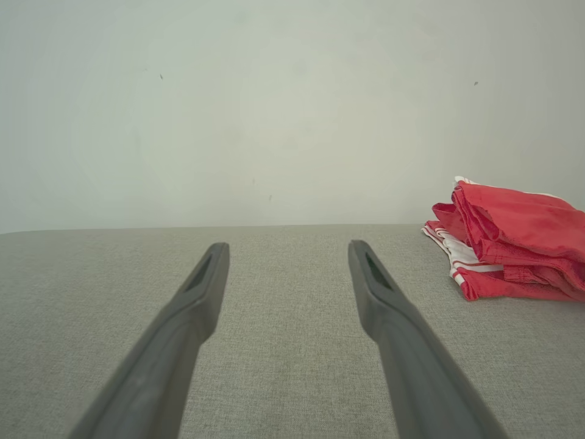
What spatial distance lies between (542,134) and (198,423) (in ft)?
2.33

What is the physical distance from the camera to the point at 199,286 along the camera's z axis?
89 mm

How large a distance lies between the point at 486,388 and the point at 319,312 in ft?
0.47

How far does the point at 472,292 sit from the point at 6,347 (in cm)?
44.4

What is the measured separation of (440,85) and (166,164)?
56.2 cm

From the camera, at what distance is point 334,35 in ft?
1.79

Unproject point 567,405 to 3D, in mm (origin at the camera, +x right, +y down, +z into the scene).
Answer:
(193, 130, 189)

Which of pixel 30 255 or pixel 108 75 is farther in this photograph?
pixel 108 75

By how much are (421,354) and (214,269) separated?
65mm

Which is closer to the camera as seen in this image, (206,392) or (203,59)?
(206,392)

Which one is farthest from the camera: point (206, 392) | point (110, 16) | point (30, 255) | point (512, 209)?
point (110, 16)

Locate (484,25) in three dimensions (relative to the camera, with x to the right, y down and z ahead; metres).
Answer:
(0.324, -0.329, 0.512)

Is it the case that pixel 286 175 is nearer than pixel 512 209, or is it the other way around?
pixel 512 209

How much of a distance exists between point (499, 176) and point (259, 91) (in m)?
0.50

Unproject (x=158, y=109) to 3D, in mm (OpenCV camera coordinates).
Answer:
(-268, -220, 622)

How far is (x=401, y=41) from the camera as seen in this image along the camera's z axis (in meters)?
0.54

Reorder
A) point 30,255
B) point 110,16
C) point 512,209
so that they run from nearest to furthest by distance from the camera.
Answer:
point 512,209, point 30,255, point 110,16

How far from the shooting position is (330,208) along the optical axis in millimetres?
654

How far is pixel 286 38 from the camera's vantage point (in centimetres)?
55.4

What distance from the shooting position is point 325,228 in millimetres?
487

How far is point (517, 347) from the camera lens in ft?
0.78

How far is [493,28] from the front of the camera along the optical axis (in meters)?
0.51

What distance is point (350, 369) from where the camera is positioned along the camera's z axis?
0.22m
